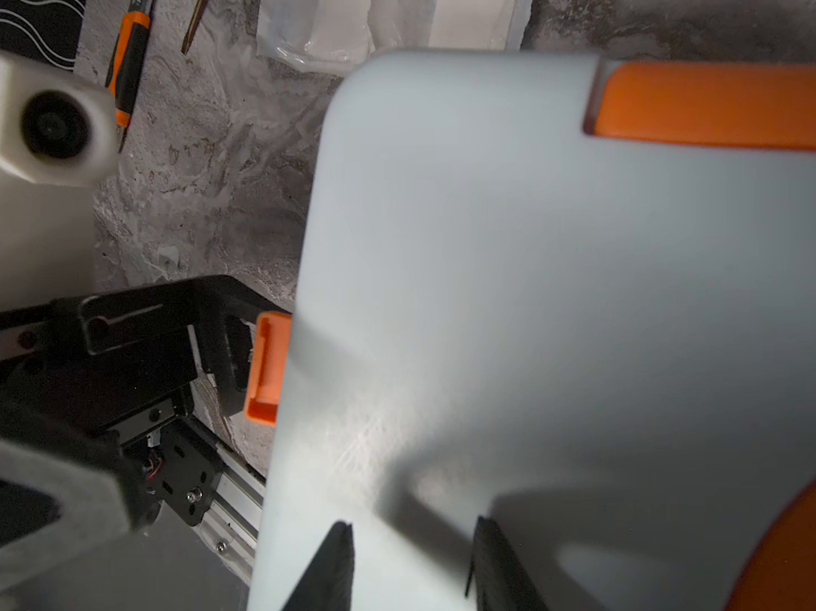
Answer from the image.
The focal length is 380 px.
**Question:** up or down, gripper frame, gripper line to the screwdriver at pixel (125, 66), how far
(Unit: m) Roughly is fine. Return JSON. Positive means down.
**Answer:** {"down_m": -0.13}

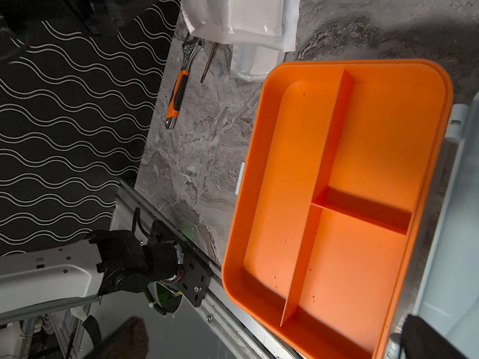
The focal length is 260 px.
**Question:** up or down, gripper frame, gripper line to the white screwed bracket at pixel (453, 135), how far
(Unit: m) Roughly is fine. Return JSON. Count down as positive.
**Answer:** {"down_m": -0.04}

